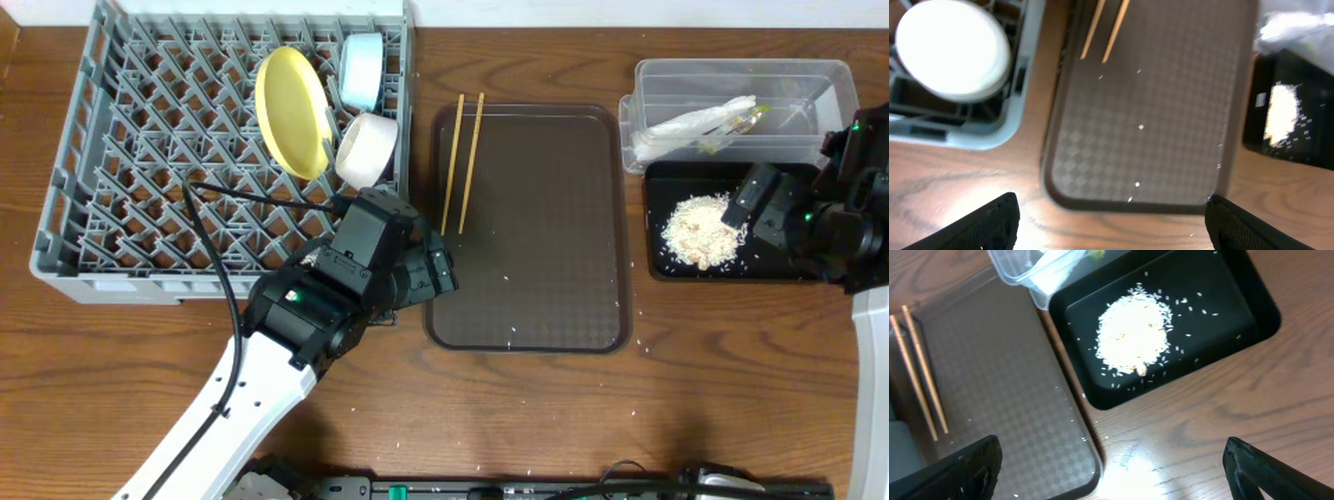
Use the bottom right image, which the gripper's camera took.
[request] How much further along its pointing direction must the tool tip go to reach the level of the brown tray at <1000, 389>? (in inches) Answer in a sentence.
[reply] The axial distance from the jaws to the brown tray at <1000, 389> is 10.5 in.
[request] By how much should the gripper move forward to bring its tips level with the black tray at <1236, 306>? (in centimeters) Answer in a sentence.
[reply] Ignoring sideways offset, the black tray at <1236, 306> is ahead of the fingertips along the tool axis by 25.9 cm.
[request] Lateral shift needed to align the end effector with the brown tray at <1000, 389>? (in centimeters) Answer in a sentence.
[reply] The lateral shift required before the jaws line up with the brown tray at <1000, 389> is 18.9 cm to the left.
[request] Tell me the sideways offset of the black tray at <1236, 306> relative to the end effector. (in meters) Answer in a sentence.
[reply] To be in line with the black tray at <1236, 306>, the fingertips should slide 0.178 m to the right.
